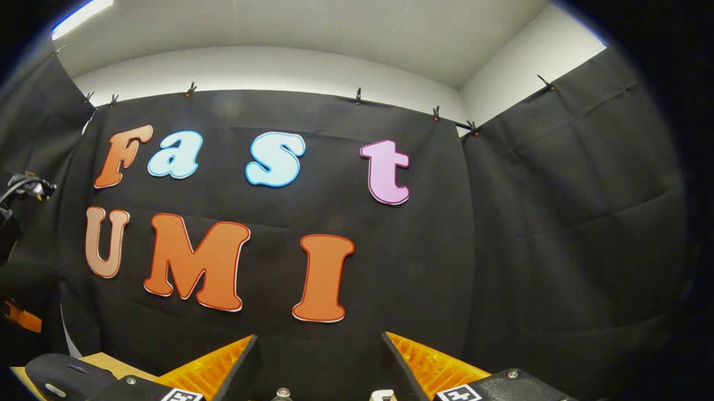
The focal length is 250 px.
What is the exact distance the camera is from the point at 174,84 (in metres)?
1.467

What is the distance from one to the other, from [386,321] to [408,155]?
698mm

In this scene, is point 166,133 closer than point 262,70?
Yes

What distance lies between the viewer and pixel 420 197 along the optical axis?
890 millimetres

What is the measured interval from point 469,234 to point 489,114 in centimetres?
168.4

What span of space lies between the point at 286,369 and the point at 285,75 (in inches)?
88.67

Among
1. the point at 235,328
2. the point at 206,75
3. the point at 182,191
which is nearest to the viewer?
the point at 235,328

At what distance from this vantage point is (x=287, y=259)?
69.4 cm

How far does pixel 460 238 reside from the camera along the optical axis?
86.7 centimetres

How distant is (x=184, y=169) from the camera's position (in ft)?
2.320

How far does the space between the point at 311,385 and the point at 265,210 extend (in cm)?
67.2

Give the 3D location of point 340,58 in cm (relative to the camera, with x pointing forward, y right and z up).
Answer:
(210.8, -10.1, 164.5)

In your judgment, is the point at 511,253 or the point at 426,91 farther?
the point at 426,91

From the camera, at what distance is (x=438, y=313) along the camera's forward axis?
74.0 cm

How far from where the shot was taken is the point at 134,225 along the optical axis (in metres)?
0.584

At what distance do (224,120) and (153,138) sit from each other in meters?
0.325

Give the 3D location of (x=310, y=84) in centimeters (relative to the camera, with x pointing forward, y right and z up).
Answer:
(184.3, -34.3, 112.3)

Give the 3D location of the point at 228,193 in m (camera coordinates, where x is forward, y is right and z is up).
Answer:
(0.719, -0.412, 0.034)

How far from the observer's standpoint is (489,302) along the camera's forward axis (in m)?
0.732

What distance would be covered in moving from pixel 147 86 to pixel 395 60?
2.473 meters

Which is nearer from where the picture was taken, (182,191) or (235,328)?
(235,328)

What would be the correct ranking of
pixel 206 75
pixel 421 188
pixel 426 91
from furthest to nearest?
pixel 426 91 → pixel 206 75 → pixel 421 188

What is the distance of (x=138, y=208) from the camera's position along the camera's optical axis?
23.95 inches
